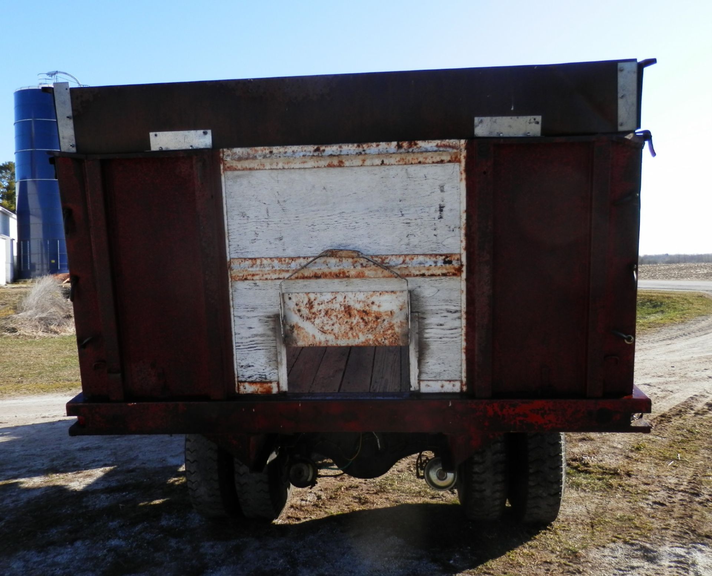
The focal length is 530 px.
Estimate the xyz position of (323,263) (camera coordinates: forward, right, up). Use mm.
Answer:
(3006, -186, 137)

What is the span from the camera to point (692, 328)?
12891mm

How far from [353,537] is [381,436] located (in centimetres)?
74

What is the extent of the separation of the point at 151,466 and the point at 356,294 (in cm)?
341

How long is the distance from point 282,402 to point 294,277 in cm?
72

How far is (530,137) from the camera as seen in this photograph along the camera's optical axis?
9.24ft

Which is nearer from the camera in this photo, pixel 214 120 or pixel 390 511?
pixel 214 120

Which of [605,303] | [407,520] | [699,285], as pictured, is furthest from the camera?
[699,285]

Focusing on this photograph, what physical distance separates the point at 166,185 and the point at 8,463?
425 centimetres

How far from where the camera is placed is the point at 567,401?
115 inches

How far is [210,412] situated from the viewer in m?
3.09

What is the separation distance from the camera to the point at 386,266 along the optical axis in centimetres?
296

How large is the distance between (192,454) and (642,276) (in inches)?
1261

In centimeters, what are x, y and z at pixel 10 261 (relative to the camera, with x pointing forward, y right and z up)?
(2973, -1939, 148)

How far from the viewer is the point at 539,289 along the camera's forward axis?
2.94 m

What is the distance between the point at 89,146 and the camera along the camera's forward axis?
3041mm

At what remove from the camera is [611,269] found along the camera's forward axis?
2.86m

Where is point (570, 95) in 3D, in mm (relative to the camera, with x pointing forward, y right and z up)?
(2801, 1138, 1017)

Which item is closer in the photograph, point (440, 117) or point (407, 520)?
point (440, 117)

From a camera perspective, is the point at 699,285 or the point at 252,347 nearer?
the point at 252,347

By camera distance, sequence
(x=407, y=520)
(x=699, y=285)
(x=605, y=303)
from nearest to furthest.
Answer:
(x=605, y=303) < (x=407, y=520) < (x=699, y=285)

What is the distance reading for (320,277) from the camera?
9.90 feet

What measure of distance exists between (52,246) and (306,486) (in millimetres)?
31173
